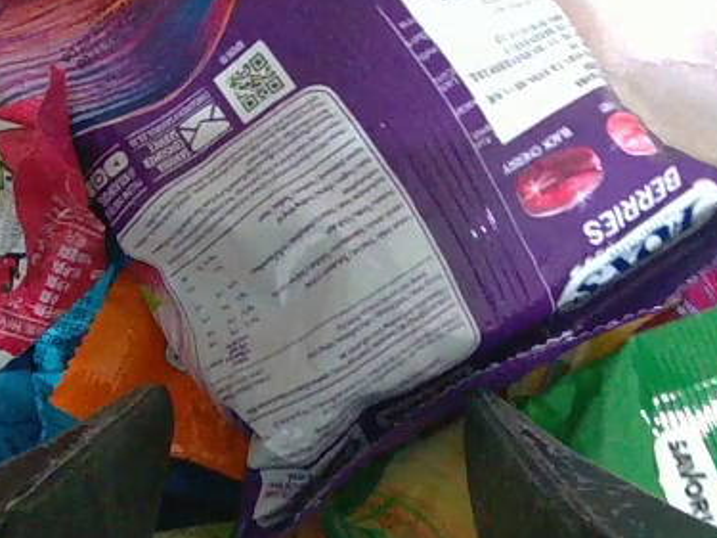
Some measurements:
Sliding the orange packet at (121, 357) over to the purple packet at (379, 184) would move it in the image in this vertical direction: up.
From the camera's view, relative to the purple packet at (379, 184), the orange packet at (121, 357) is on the left.
